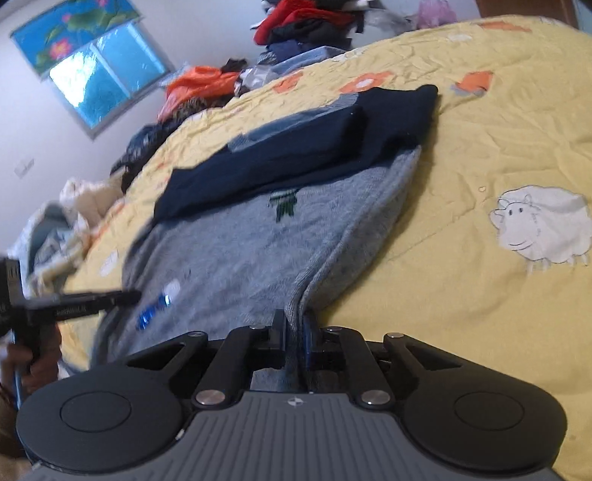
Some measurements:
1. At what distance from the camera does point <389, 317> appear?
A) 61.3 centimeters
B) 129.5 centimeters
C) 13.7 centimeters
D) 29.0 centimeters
C) 13.7 centimeters
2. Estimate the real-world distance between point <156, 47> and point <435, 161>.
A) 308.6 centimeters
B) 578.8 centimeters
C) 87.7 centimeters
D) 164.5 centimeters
A) 308.6 centimeters
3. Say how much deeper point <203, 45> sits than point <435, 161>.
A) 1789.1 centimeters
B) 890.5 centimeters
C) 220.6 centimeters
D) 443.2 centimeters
C) 220.6 centimeters
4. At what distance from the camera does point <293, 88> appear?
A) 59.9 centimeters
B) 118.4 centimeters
A) 59.9 centimeters
